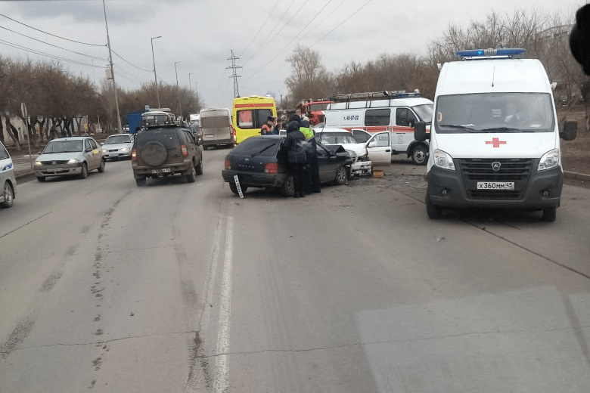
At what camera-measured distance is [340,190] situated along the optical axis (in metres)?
15.6

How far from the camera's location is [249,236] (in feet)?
31.6

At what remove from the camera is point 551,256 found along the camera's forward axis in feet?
25.2

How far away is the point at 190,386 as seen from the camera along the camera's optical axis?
421 centimetres

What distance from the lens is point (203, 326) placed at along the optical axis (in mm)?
5461

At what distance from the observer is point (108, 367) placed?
15.1ft

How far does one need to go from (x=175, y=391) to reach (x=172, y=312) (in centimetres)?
180

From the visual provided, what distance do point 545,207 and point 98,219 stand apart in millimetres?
8425

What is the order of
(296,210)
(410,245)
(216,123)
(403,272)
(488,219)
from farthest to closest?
(216,123) → (296,210) → (488,219) → (410,245) → (403,272)

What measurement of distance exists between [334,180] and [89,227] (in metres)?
7.13

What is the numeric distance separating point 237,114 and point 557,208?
951 inches

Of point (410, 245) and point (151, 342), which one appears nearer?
point (151, 342)

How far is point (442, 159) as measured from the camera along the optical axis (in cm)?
981

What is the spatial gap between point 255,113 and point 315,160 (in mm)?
19292

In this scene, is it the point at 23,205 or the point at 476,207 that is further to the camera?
the point at 23,205

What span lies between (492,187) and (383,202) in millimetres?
3851

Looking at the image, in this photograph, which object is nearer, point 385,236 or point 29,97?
point 385,236

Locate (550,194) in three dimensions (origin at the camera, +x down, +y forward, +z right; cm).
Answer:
(-3, 935, 398)

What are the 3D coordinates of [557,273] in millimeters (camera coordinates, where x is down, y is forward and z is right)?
(883, 6836, 2995)

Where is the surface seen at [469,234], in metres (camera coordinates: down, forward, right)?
(0.59, 9.22, 2.68)

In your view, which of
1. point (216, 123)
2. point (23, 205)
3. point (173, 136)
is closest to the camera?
point (23, 205)

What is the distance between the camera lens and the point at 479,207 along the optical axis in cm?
970

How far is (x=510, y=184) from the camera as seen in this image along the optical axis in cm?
937
